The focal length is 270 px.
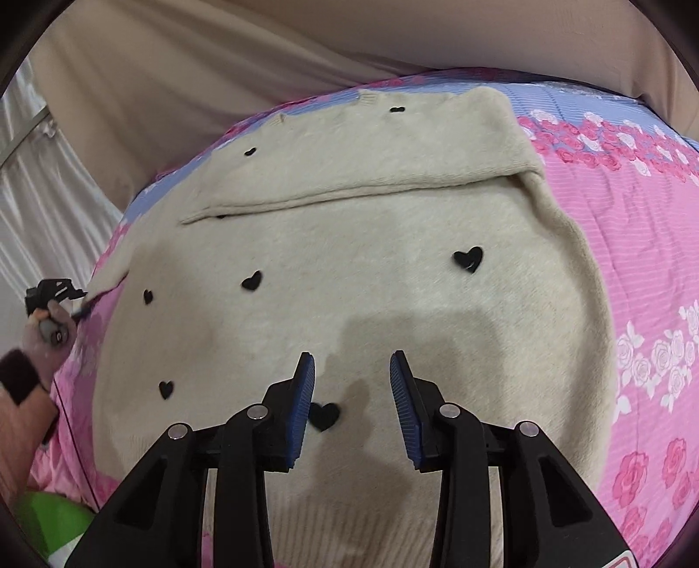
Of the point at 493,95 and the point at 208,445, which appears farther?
the point at 493,95

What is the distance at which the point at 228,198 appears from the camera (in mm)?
297

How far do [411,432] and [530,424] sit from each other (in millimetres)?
39

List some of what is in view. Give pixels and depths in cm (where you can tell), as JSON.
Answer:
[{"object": "cream fuzzy sweater", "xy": [350, 284], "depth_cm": 18.2}, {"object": "pink flowered bedspread", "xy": [634, 262]}]

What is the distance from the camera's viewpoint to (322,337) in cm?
16.9

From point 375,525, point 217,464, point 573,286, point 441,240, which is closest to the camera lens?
point 217,464

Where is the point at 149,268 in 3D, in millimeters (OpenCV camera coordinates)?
(-264, -35, 283)

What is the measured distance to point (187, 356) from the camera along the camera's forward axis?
0.196m

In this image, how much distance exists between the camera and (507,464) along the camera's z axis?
0.200 feet

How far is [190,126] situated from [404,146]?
55.8 centimetres

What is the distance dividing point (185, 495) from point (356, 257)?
0.567 feet

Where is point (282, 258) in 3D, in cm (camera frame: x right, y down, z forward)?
(-5.6, -2.9, 21.4)

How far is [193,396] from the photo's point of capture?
17.6cm

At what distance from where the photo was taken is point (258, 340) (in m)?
0.182

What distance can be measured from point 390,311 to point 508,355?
75 millimetres

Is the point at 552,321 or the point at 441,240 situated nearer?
the point at 552,321

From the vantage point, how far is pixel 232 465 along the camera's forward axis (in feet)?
0.176

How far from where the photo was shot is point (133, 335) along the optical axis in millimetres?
231
